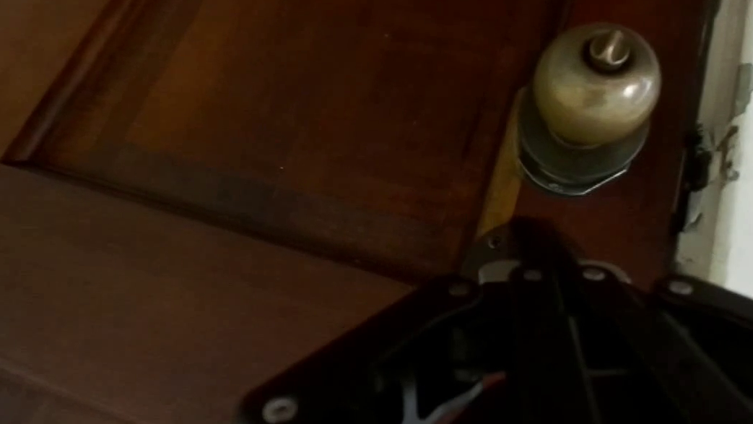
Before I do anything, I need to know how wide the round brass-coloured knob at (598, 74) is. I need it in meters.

0.050

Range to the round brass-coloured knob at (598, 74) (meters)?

0.210

